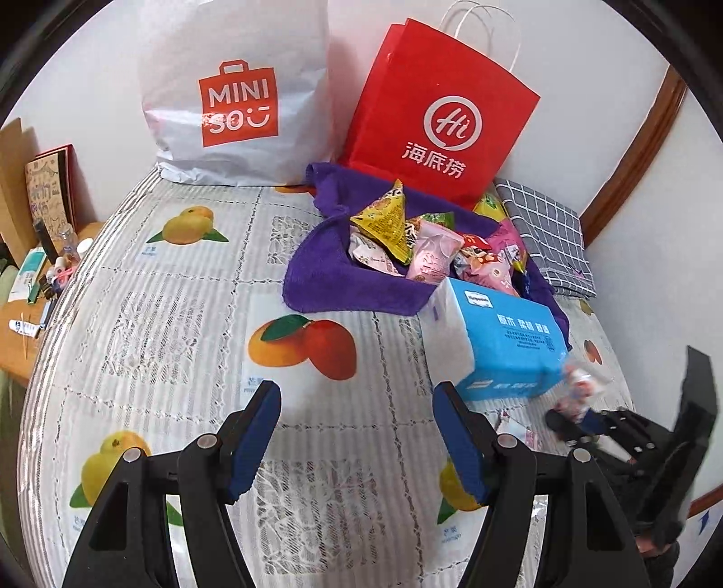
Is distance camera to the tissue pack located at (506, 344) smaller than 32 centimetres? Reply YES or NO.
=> YES
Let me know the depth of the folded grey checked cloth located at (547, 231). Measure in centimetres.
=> 47.2 centimetres
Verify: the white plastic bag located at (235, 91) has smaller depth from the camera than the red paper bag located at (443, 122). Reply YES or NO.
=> YES
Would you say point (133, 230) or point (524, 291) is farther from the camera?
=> point (524, 291)
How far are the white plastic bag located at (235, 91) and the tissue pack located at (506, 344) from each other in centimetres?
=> 35.6 centimetres
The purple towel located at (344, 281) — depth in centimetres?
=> 21.7 centimetres
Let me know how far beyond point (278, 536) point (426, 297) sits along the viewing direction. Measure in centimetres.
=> 12.5 centimetres
